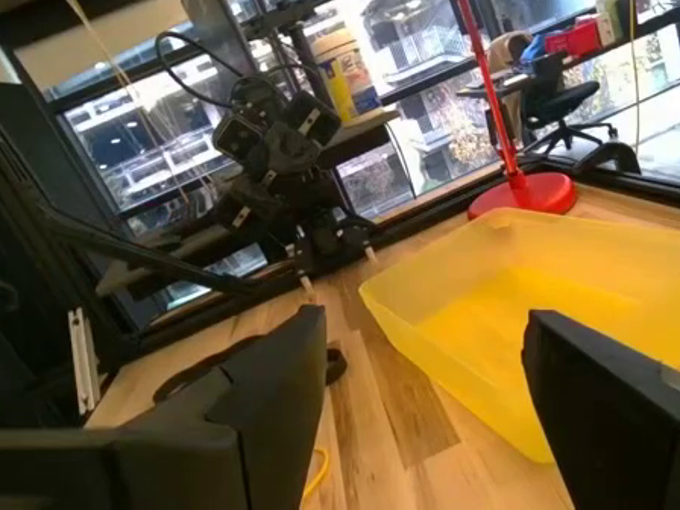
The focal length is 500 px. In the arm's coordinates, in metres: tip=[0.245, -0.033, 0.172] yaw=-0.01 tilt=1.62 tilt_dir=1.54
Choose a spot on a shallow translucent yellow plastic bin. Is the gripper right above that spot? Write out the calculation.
Shallow translucent yellow plastic bin: pixel (626, 277)
Spot straight below the gripper: below the image
Error right in the image ≈ 0.137 m
Error up in the image ≈ 0.281 m
Image right, in the arm's axes = (cos(yaw), sin(yaw)) = (cos(-0.01), sin(-0.01)) = (1.000, -0.010)
Image up, in the arm's axes = (-sin(yaw), cos(yaw)) = (0.010, 1.000)
Move = error right * image right + error up * image up = 0.137 * (1.000, -0.010) + 0.281 * (0.010, 1.000) = (0.140, 0.280) m
New position = tip + move = (0.245, -0.033) + (0.140, 0.280) = (0.385, 0.247) m
Length of the move = sqrt(0.140^2 + 0.280^2) = 0.313 m
Lined up (within 0.02 m)? 0.313 >= 0.02, so no
